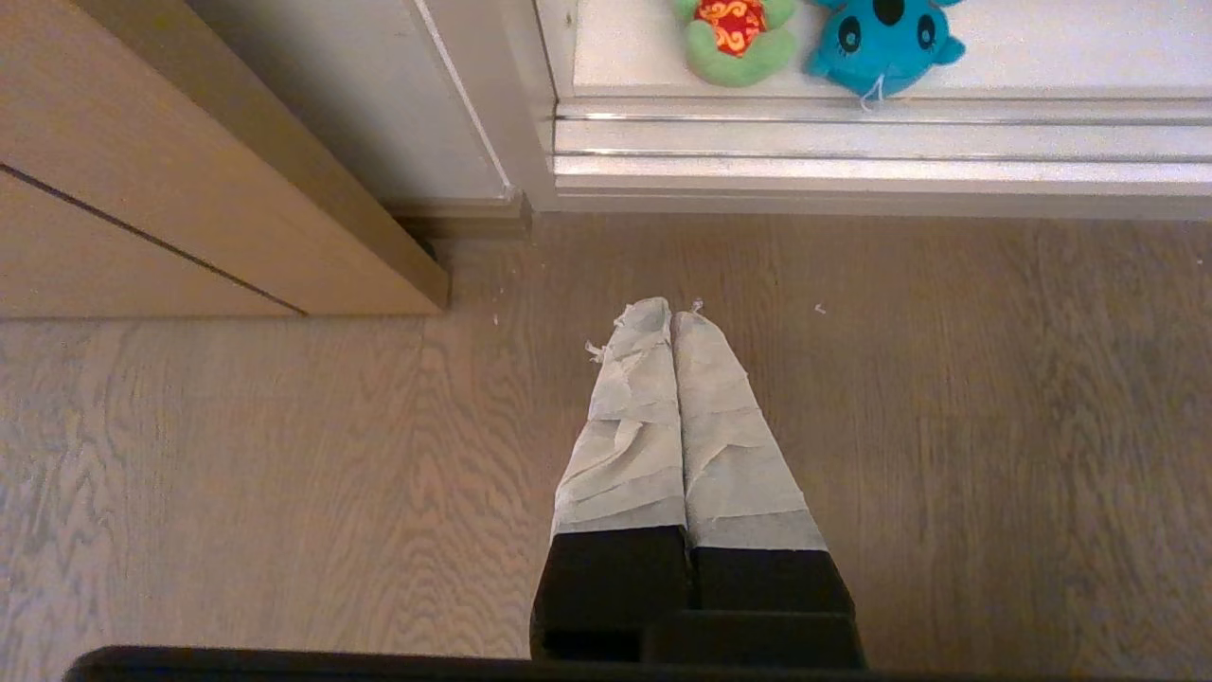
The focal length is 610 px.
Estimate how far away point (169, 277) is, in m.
0.538
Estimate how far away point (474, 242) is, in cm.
72.1
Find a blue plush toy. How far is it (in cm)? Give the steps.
Position in the image: (885, 39)
Opposite edges: (812, 54), (962, 54)
Size in pixels = 962 − 812 = 150 px
Actual size ≈ 13.8 cm
Distance from the camera = focal length × actual size ÷ size in pixels = 610 × 13.8 ÷ 150 = 56.1 cm
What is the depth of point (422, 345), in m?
0.700
